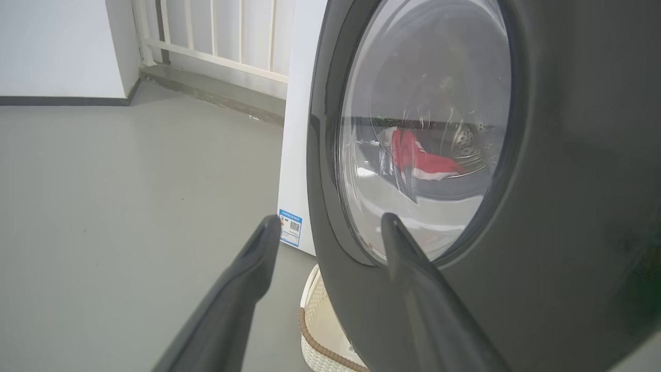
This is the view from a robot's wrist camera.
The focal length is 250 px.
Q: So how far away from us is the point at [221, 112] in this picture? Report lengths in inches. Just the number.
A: 55.9
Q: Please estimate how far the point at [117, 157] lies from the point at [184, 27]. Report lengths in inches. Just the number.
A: 29.5
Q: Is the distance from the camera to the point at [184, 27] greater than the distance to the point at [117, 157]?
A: Yep.
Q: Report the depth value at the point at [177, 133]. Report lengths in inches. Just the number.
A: 46.9
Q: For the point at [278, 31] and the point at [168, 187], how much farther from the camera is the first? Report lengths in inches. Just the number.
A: 11.2
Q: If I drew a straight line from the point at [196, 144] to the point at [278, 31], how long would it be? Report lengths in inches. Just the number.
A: 25.2
